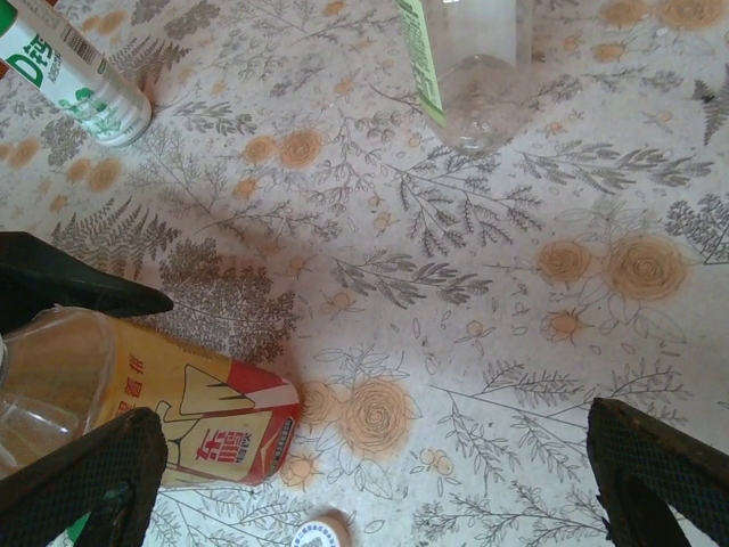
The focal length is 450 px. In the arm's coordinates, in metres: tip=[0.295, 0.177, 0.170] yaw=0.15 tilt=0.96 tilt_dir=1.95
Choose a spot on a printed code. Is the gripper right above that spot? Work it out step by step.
Printed code: pixel (74, 40)
Going straight down, the gripper lands at: (468, 466)
Offset right in the picture ≈ -0.274 m
Offset up in the picture ≈ 0.326 m
Picture right, in the arm's axes = (cos(yaw), sin(yaw)) = (cos(0.15), sin(0.15)) = (0.989, 0.149)
Picture up, in the arm's axes = (-sin(yaw), cos(yaw)) = (-0.149, 0.989)
Move = offset right × picture right + offset up × picture up = -0.274 × (0.989, 0.149) + 0.326 × (-0.149, 0.989) = (-0.320, 0.282) m
New position = tip + move = (0.295, 0.177) + (-0.320, 0.282) = (-0.025, 0.459) m
Length of the move = √((-0.320)² + 0.282²) = 0.427 m
Lined up (within 0.02 m)? 0.427 ≥ 0.02, so no
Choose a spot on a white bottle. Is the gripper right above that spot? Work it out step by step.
White bottle: pixel (41, 46)
Going straight down, the gripper lands at: (468, 466)
Offset right in the picture ≈ -0.282 m
Offset up in the picture ≈ 0.303 m
Picture right, in the arm's axes = (cos(yaw), sin(yaw)) = (cos(0.15), sin(0.15)) = (0.989, 0.149)
Picture up, in the arm's axes = (-sin(yaw), cos(yaw)) = (-0.149, 0.989)
Move = offset right × picture right + offset up × picture up = -0.282 × (0.989, 0.149) + 0.303 × (-0.149, 0.989) = (-0.324, 0.258) m
New position = tip + move = (0.295, 0.177) + (-0.324, 0.258) = (-0.029, 0.435) m
Length of the move = √((-0.324)² + 0.258²) = 0.414 m
Lined up (within 0.02 m)? 0.414 ≥ 0.02, so no
